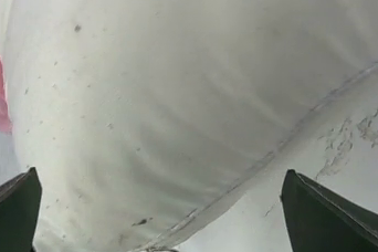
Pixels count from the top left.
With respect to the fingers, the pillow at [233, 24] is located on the right.
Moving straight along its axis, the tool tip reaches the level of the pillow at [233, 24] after four centimetres.
